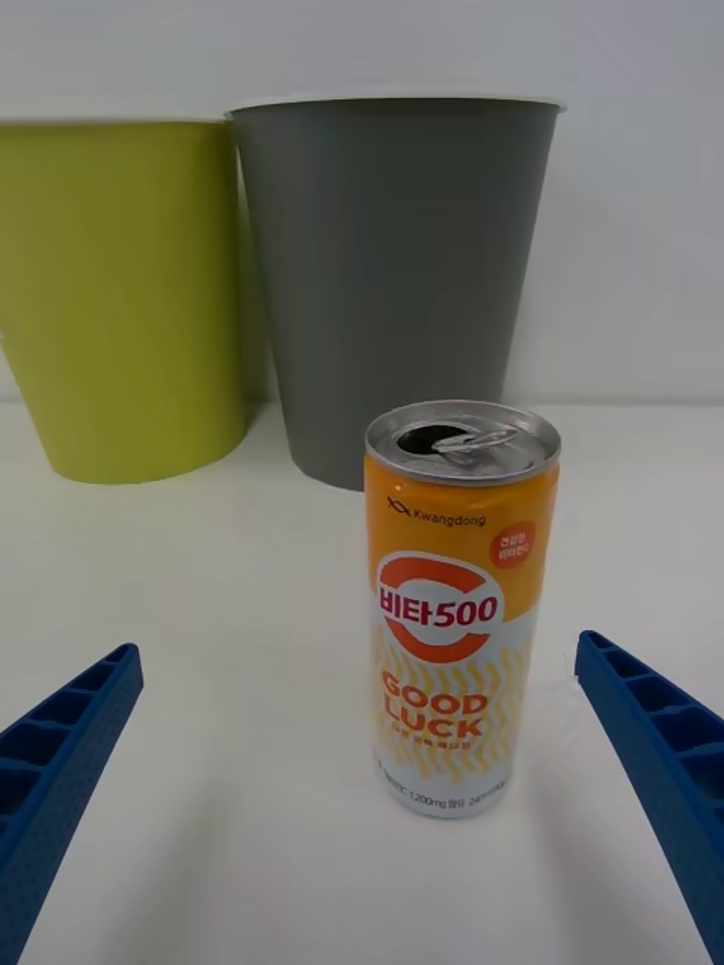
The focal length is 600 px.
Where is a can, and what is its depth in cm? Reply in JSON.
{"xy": [459, 523], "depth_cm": 14.2}
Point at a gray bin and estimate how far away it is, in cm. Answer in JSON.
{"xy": [377, 257], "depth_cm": 32.3}
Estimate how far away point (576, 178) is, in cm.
46.1
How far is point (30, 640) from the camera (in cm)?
28.5
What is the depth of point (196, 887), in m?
0.183
